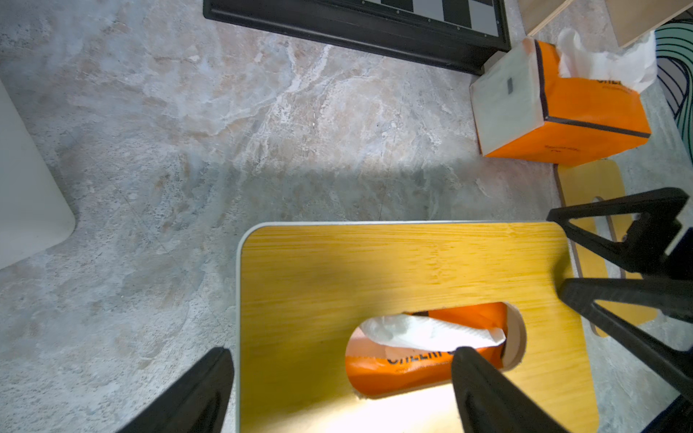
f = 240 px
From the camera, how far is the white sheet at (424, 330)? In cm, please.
around 14.4 centimeters
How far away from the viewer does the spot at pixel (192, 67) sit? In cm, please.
around 20.8 centimeters
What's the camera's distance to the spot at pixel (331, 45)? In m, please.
around 0.253 meters
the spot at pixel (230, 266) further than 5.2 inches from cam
yes
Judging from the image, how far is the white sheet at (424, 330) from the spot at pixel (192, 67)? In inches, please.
around 10.4 inches
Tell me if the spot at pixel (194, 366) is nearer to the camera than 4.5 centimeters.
no
